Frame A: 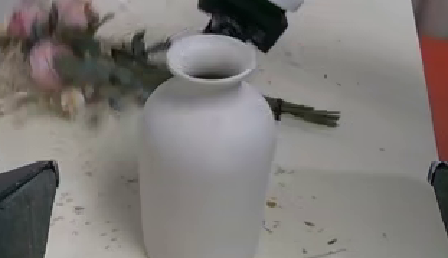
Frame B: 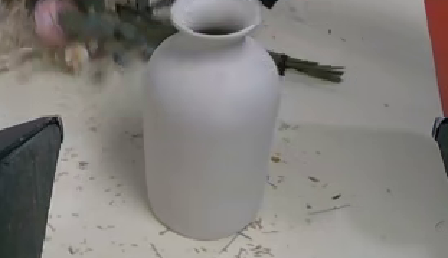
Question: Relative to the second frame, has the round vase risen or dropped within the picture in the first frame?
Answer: dropped

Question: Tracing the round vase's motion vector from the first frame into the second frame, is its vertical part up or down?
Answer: up

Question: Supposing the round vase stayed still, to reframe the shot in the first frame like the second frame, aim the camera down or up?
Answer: down

